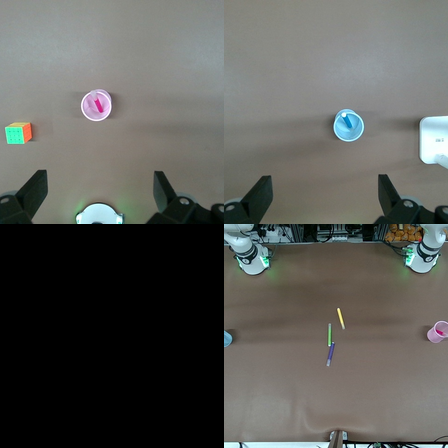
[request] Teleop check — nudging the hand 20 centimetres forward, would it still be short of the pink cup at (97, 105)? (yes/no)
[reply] yes
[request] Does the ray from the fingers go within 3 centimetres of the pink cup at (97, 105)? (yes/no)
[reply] no
